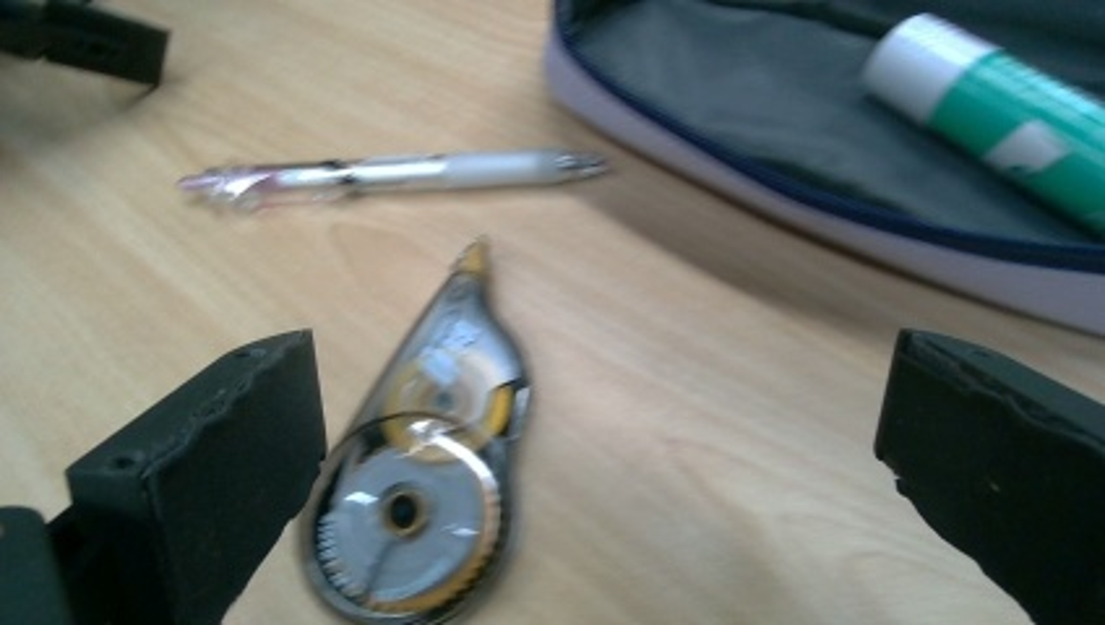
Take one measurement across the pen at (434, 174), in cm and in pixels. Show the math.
Physical size: about 14.5 cm
Edges: (186, 191), (605, 164)
Size in pixels = sqrt((605 - 186)^2 + (191 - 164)^2) = 420 px
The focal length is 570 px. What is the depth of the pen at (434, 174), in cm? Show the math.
Depth = focal length * physical size / size in pixels = 570 * 14.5 / 420 = 19.7 cm
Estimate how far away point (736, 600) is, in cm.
12.3
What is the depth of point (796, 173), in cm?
16.5
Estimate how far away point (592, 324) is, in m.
0.162
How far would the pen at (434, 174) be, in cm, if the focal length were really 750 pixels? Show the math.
Depth = focal length * physical size / size in pixels = 750 * 14.5 / 420 = 25.9 cm
